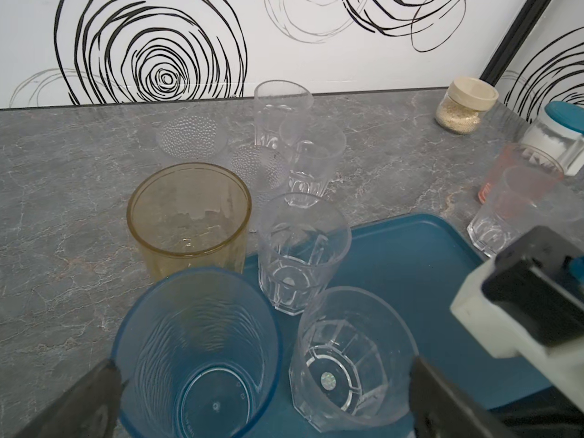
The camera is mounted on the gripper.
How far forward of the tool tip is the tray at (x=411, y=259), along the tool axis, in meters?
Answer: 0.243m
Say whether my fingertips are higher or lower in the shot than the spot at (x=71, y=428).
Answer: higher
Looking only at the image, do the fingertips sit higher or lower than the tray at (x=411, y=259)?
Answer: lower
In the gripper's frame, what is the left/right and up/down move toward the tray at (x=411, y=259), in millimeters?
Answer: right: 182mm; down: 147mm
